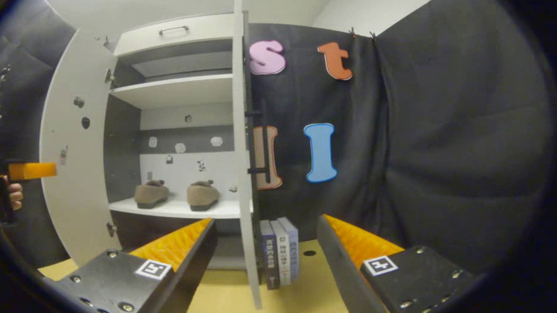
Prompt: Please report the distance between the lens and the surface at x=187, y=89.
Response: Close to 595 millimeters.

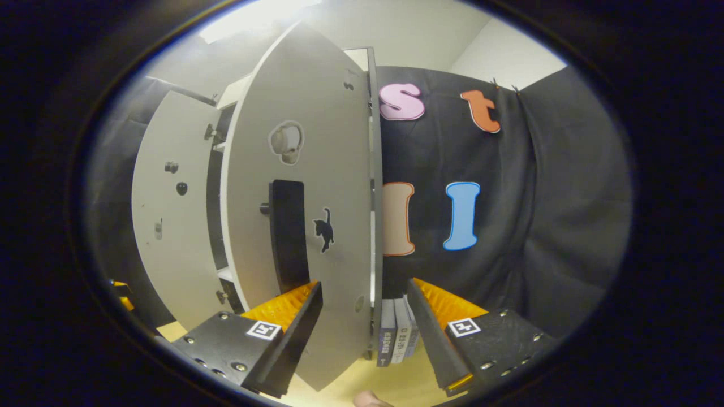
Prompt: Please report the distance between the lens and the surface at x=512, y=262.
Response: Close to 645 millimeters.

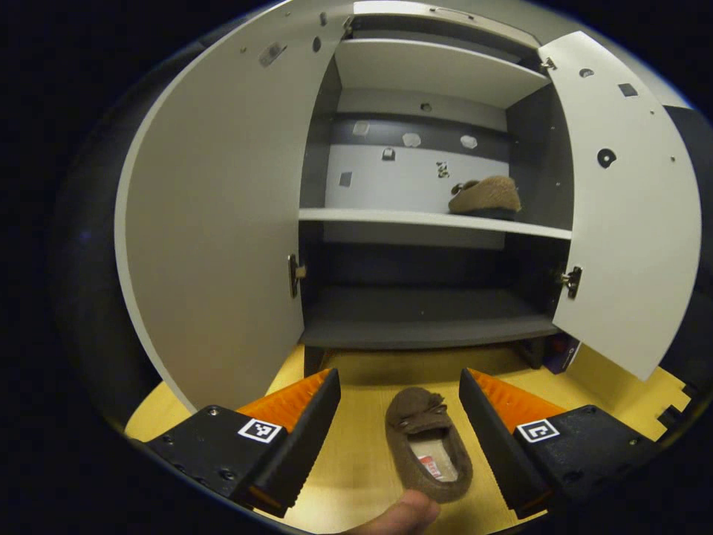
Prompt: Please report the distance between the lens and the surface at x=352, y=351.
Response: Close to 458 millimeters.

